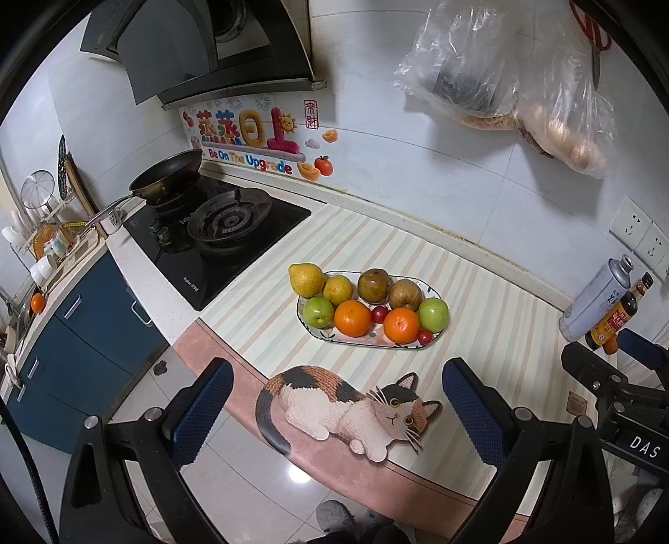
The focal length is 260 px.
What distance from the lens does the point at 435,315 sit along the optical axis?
0.409m

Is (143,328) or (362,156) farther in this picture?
(143,328)

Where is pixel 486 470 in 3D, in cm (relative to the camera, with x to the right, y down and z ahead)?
(24.8, 30.7, 28.7)

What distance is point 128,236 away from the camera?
0.709 metres

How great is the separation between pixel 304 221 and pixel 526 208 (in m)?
0.550

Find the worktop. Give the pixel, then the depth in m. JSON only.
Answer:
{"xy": [494, 334], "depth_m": 0.446}

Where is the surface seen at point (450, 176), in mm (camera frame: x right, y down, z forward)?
(241, -228, 472)

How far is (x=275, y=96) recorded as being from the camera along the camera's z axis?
21.67 inches

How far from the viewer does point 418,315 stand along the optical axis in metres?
0.428

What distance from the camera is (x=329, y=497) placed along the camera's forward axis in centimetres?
82.6

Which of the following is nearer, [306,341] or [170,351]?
[306,341]

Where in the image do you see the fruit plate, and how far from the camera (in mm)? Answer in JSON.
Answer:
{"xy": [356, 338], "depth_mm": 446}

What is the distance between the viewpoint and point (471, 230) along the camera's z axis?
1.737 feet

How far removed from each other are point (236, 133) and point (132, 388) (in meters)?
1.477

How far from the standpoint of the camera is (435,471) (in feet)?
0.991

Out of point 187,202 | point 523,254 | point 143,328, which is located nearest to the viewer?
point 523,254

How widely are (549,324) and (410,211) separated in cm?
44.8

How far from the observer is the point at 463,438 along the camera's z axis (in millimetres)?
330

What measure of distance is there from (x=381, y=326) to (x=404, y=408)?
0.518ft
